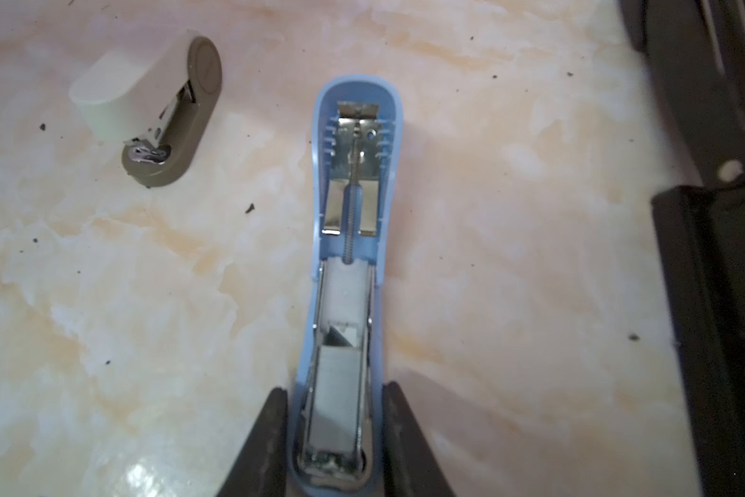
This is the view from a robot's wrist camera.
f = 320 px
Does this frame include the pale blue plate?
nope

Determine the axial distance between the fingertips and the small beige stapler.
Looking down the gripper's axis, the fingertips are behind the small beige stapler by 65 millimetres.

